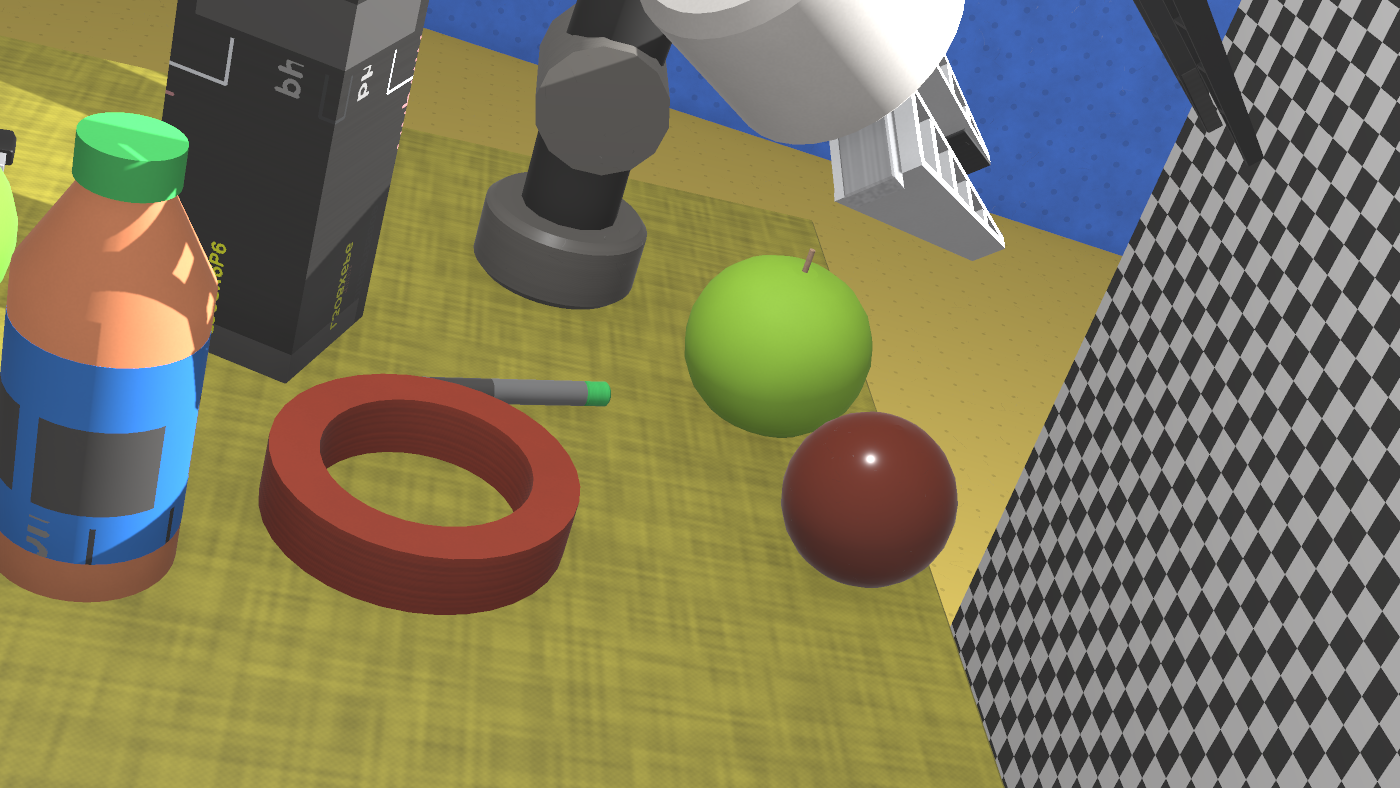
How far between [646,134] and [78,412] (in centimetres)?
31.3

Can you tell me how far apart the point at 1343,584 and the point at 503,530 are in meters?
0.378

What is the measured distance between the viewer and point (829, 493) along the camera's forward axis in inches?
23.59

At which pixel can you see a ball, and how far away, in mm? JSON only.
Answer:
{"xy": [869, 499], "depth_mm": 594}

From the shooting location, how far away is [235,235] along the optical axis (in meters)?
0.618

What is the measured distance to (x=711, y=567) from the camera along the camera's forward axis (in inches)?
24.39

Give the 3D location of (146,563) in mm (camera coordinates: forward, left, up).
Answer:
(516, 173, -53)

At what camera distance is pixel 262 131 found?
0.596 m

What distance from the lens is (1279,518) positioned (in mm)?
768

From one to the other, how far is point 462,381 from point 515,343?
0.205 ft

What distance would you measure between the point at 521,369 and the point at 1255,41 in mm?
444

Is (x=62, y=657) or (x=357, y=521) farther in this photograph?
(x=357, y=521)

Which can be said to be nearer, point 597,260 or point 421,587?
point 421,587

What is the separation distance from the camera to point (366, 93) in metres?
0.605

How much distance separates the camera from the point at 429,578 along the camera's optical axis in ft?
1.780

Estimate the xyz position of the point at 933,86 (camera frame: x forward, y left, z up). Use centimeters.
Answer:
(45.9, -6.5, 8.5)

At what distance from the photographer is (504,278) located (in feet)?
2.467

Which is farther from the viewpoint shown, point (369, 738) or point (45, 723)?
point (369, 738)
